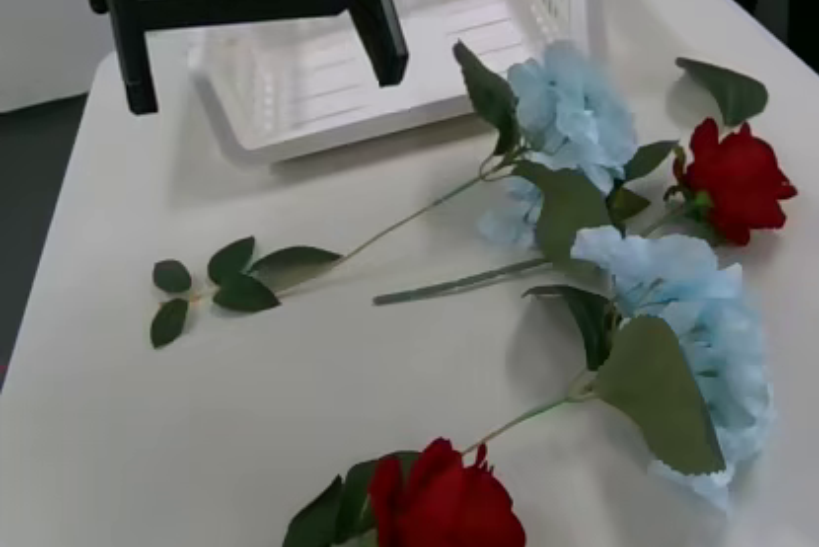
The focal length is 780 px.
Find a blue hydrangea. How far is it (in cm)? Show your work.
Location: (725, 346)
Edges: (649, 239), (733, 471)
Apparent span = √((733 − 649)² + (471 − 239)²) = 247 px
Actual span ≈ 13.8 cm
Distance from the camera = focal length × actual span ÷ apparent span = 780 × 13.8 ÷ 247 = 43.6 cm
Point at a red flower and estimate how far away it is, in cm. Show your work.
Location: (744, 184)
Edges: (697, 127), (772, 228)
Apparent span = √((772 − 697)² + (228 − 127)²) = 126 px
Actual span ≈ 9.1 cm
Distance from the camera = focal length × actual span ÷ apparent span = 780 × 9.1 ÷ 126 = 56.3 cm
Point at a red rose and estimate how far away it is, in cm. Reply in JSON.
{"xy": [452, 532], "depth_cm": 37.7}
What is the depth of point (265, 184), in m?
0.727
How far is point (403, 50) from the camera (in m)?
0.323
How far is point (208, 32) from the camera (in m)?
0.709
